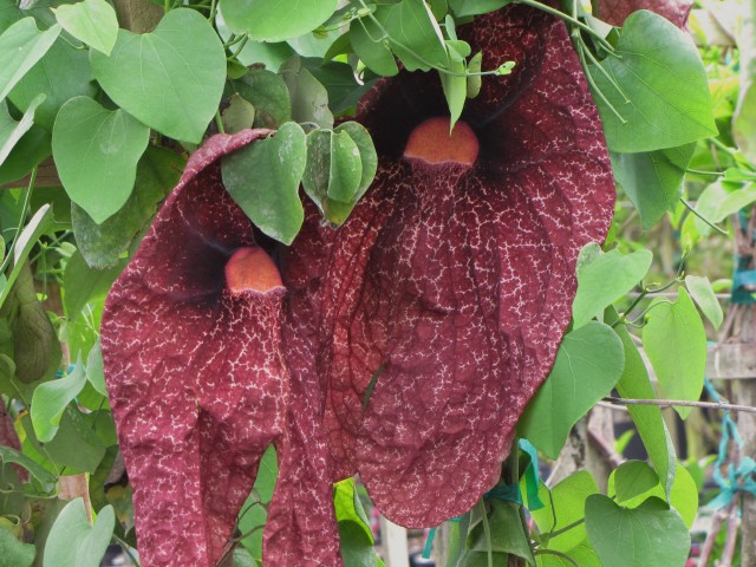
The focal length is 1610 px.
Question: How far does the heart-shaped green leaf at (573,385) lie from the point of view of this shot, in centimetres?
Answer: 95.5 centimetres.

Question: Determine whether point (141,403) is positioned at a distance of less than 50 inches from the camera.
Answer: Yes.

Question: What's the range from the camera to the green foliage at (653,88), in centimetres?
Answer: 98.4 centimetres.

